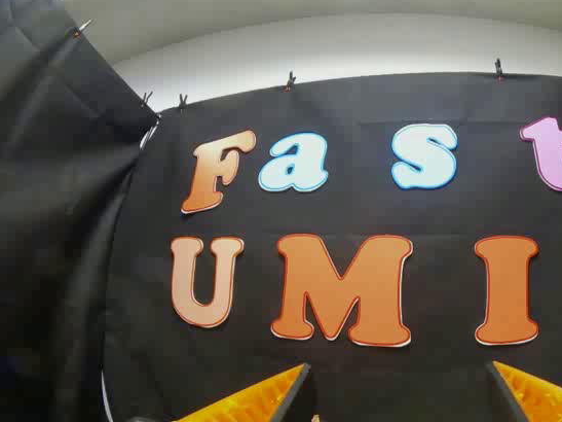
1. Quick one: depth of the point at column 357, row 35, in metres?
1.676
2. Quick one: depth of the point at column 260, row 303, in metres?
0.797
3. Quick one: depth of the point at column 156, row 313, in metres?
0.927
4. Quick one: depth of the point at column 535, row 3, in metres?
1.236
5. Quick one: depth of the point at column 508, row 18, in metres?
1.425
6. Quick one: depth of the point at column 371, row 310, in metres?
0.672
